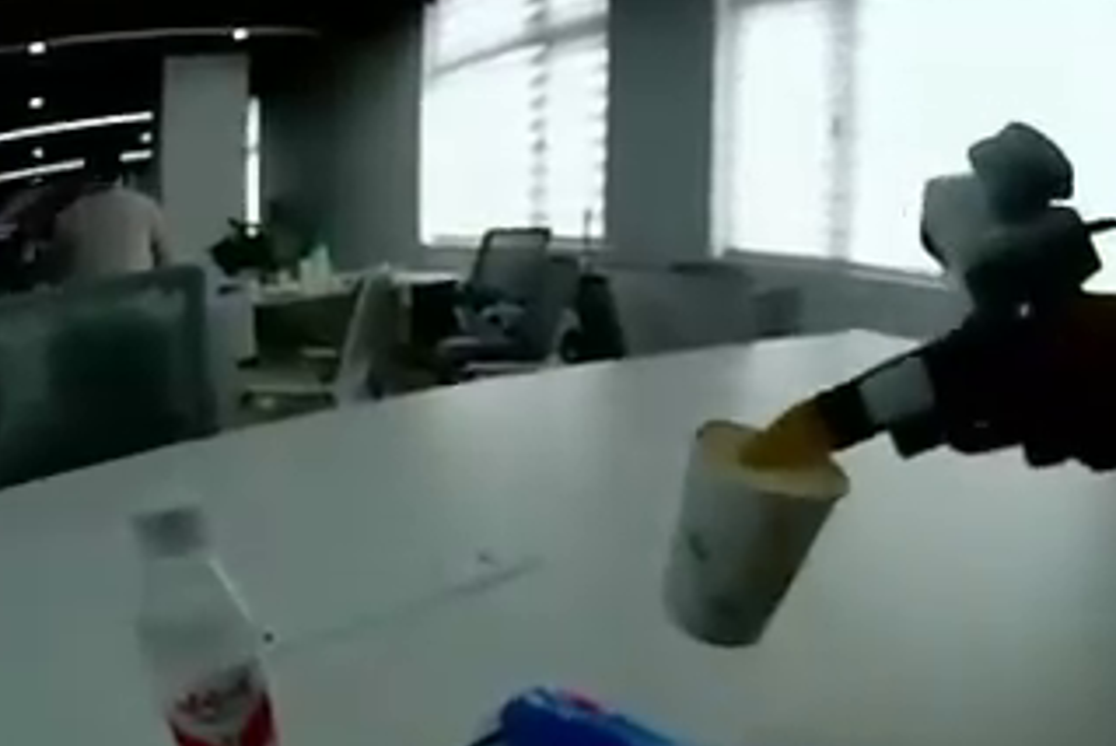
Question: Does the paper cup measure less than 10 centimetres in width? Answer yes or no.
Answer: Yes.

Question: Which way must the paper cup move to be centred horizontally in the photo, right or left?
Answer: Left.

